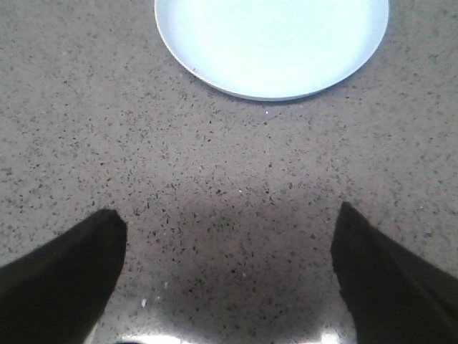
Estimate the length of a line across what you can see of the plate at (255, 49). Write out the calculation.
True span ~ 15.3 cm
Opposite edges: (169, 50), (375, 50)
Span in pixels = 375 - 169 = 206 px
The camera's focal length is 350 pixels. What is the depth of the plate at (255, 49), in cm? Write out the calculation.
Depth = focal length * true span / span in pixels = 350 * 15.3 / 206 = 26.0 cm
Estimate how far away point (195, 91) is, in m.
0.274
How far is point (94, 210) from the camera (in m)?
0.239
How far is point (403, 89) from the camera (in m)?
0.267
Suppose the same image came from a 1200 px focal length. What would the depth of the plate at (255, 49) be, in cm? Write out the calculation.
Depth = focal length * true span / span in pixels = 1200 * 15.3 / 206 = 89.1 cm
